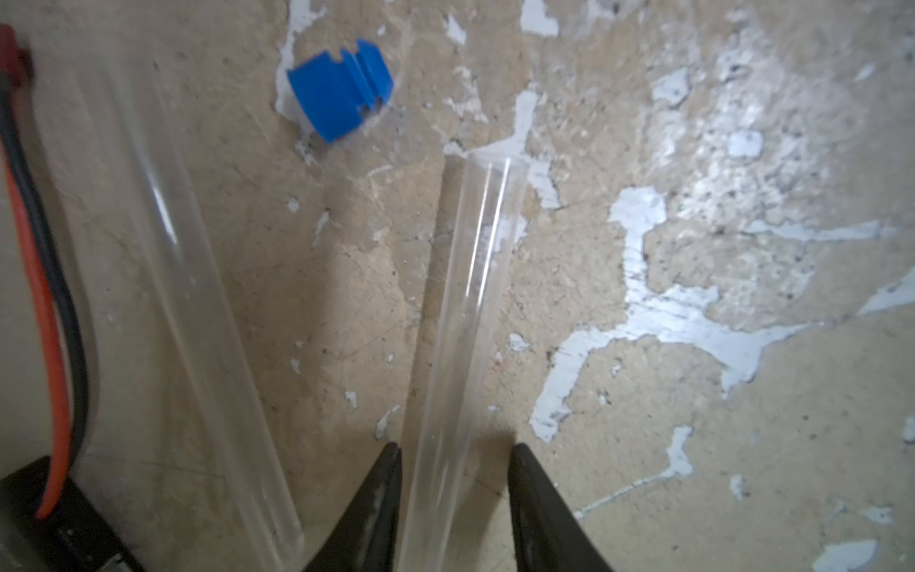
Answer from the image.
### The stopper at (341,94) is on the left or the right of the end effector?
left

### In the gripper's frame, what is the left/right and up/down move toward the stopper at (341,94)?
left 1.0 inches / up 3.6 inches

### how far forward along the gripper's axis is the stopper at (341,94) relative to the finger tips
~0.8 inches

